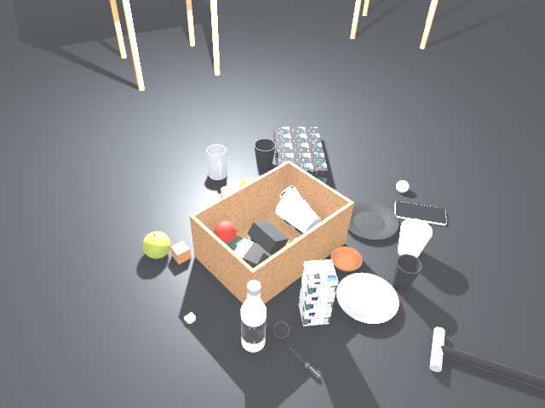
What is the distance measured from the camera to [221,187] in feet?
5.066

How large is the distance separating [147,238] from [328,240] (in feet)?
1.700

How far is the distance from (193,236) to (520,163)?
125.9 centimetres

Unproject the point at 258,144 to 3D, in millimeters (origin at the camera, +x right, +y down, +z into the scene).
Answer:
(-52, -218, 1607)

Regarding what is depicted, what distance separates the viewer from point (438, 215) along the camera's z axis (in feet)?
4.813

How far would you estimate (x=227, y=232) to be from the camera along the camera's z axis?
3.980 feet

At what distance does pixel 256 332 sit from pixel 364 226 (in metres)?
0.559

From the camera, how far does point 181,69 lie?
220.3cm

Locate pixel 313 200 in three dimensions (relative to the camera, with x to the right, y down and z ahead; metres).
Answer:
(0.126, -0.012, 1.373)

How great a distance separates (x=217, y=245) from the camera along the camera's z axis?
44.87 inches

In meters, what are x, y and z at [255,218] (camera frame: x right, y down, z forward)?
(-0.056, 0.045, 1.412)

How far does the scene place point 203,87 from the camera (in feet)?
6.800

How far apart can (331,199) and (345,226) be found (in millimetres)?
88

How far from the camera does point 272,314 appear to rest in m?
1.171

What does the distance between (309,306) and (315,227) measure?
21.0cm

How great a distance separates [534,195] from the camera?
5.149 ft

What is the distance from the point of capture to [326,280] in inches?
40.77

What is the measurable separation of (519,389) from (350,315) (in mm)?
405
